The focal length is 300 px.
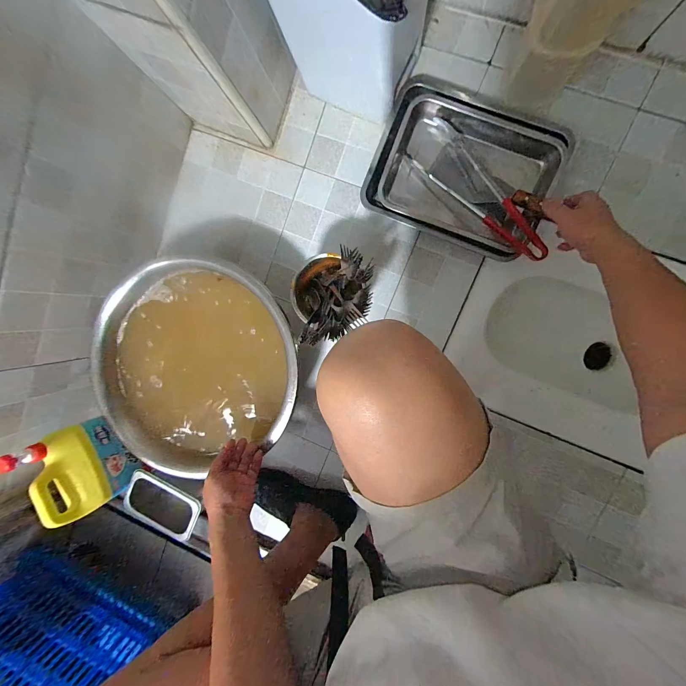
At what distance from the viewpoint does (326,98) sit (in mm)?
632

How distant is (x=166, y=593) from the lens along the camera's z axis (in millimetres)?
725

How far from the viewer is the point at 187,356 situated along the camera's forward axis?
67.2cm

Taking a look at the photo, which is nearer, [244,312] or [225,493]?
[225,493]

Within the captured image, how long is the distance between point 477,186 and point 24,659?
1.21m

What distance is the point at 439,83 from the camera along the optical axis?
621mm

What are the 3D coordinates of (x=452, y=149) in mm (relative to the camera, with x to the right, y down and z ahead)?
(218, -385, 590)

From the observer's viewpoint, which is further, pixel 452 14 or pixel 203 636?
pixel 452 14

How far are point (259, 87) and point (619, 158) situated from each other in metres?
0.74

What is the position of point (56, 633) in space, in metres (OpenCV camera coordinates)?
(-0.553, 0.561, 0.572)

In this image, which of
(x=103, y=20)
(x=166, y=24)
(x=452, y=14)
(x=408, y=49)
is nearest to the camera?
(x=166, y=24)

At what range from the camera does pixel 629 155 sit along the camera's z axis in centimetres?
59.6

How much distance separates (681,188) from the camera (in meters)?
0.58

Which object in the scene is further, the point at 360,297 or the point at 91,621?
the point at 91,621

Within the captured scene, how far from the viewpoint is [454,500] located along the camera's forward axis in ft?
0.79

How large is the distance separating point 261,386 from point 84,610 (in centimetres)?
57.6

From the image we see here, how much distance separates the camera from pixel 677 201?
0.59 meters

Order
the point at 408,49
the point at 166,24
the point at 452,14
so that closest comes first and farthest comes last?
the point at 166,24 → the point at 408,49 → the point at 452,14

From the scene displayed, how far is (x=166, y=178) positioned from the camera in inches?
27.29

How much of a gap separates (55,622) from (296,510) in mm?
504

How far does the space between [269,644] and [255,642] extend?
0.02m

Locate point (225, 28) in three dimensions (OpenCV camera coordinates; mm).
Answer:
(-178, -478, 450)

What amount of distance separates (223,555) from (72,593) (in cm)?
50.0
